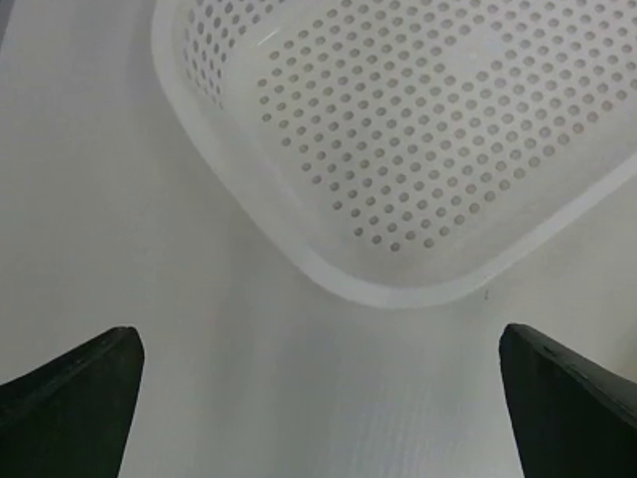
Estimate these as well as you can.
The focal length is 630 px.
(1) For this image, is the camera closer to the spot at <580, 374> or not, when compared with the spot at <74, 127>?
Solution: yes
(2) distance from camera to the spot at <594, 405> (inches)? Just the number.
Solution: 3.9
(3) Need depth of the spot at <2, 81> from the camera. Report lengths in inches. Just the number.
Solution: 17.0
(4) Depth estimate for the spot at <334, 358>, please. Report lengths in inches. Just the number.
Solution: 14.8
(5) Please give distance of the spot at <334, 358> from the spot at <74, 127>. Report lengths in inches. Just the number.
Solution: 9.1
